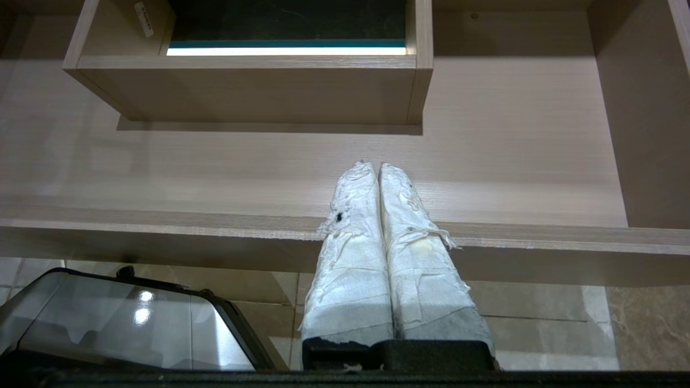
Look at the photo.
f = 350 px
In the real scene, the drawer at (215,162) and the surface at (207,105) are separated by 7.6 cm, point to point.
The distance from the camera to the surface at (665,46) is 37.6 cm.
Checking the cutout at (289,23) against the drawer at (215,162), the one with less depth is the drawer.
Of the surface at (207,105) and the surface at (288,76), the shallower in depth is the surface at (288,76).
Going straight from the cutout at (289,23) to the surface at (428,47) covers 32.0 cm.
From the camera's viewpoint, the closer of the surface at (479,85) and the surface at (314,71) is the surface at (314,71).
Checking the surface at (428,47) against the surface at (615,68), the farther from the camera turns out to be the surface at (615,68).
